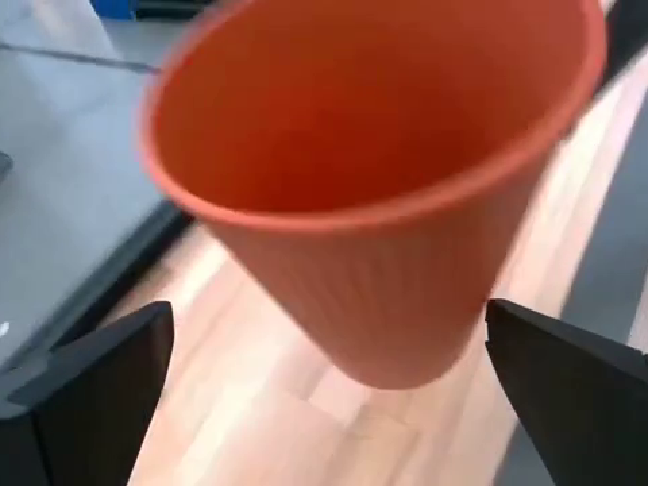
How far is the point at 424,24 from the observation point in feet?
0.366

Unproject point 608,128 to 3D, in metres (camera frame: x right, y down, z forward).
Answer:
(0.164, -0.066, 0.264)

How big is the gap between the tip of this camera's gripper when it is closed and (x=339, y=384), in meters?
0.098

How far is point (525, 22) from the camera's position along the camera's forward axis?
93 millimetres

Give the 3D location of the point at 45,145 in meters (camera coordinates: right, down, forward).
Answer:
(-1.421, -0.500, 2.126)

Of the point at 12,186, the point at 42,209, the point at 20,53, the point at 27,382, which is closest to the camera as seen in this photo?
the point at 27,382

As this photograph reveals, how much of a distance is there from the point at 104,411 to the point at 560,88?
0.330 feet

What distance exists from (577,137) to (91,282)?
299 mm

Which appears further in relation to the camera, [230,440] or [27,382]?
[230,440]

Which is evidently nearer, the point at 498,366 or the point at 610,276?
the point at 498,366

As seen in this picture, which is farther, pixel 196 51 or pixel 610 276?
pixel 610 276

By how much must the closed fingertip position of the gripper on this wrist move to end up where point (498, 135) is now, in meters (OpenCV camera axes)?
(0.040, -0.047, 0.001)

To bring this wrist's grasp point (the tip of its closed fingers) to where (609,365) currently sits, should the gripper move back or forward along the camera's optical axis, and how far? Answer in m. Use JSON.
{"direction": "back", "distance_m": 0.036}

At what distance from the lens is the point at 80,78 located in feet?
8.339

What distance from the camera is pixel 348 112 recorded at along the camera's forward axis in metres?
0.130

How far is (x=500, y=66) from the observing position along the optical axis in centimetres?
10.3

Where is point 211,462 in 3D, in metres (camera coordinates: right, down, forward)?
(-0.049, 0.096, 0.186)

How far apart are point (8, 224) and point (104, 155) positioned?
498mm

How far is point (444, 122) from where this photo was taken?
124mm

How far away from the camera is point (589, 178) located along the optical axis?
243 mm

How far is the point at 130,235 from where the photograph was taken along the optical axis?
0.267m

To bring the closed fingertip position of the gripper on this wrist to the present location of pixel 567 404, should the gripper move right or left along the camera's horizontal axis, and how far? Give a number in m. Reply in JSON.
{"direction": "right", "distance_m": 0.042}

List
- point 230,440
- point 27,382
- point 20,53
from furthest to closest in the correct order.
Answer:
point 20,53, point 230,440, point 27,382

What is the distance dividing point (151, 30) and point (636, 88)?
3.106m

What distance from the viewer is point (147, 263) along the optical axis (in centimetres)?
26.7

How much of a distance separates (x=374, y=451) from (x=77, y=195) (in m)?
1.955

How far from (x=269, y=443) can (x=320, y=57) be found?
0.508ft
